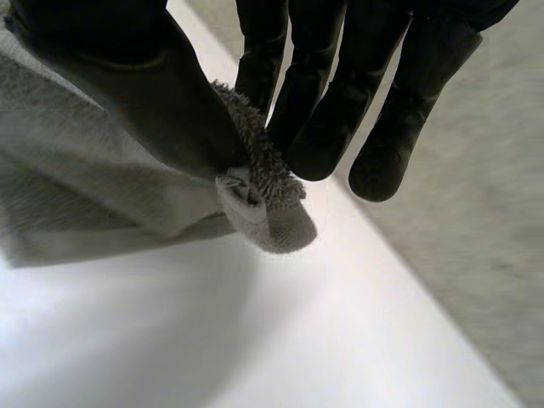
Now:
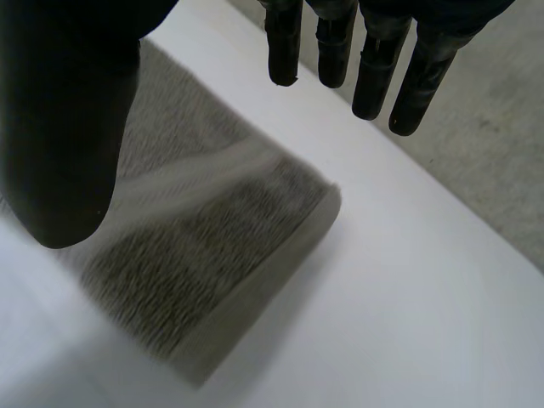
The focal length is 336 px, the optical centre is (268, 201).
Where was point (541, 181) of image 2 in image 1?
out of view
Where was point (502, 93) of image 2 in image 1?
[526, 240]
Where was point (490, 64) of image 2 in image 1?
[516, 207]
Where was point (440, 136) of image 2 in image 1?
[454, 267]
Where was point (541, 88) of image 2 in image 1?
out of view
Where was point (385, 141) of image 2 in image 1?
[394, 260]
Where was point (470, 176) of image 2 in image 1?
[482, 317]
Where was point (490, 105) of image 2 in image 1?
[511, 249]
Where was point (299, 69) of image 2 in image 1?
hidden
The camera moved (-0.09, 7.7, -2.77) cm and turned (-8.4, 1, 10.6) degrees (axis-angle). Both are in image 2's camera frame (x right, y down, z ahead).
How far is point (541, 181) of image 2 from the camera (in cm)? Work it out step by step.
Same point in image 1: out of view, so can't triangulate
Estimated depth ≈ 47.9 cm
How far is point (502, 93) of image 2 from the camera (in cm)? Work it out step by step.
Same point in image 1: (526, 240)
Lens distortion: small
With the camera's turn undone = (526, 240) rotated by (8.4, -1, -10.6) degrees = (516, 144)
Shift in y = 144 − 93 = 51 px
Pixels from centre = 144 − 201 = -57 px
Depth = (focal length × move down − pixels from centre × move ahead) / shift = (336 × 7.7 − (-57) × (-2.77)) / 51 = (2587.2 − 157.89) / 51 = 2429.31 / 51 = 47.6 cm
